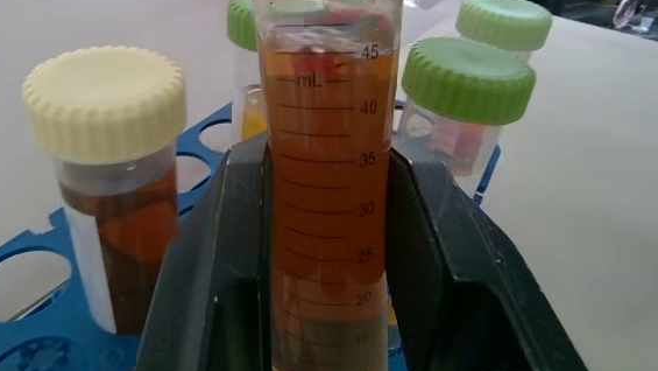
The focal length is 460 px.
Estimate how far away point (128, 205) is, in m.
0.11
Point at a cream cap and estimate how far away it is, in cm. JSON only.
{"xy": [107, 105], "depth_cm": 9.5}
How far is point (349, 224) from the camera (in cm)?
8.3
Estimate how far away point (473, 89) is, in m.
0.12
